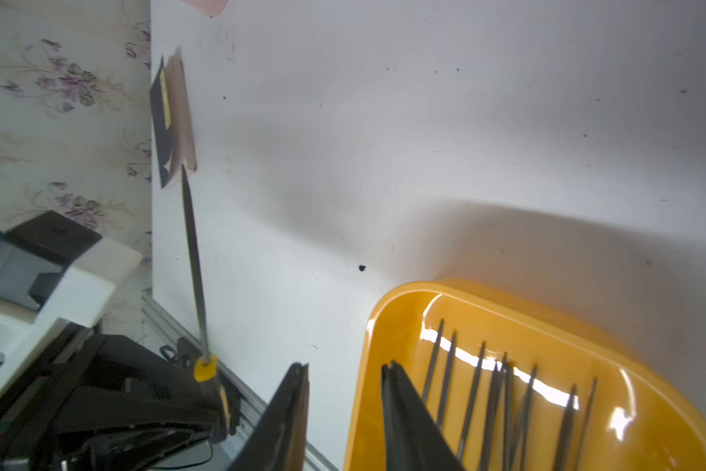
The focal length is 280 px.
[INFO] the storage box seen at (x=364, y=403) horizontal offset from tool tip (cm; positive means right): +2
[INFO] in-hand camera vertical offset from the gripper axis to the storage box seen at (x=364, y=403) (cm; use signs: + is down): +12
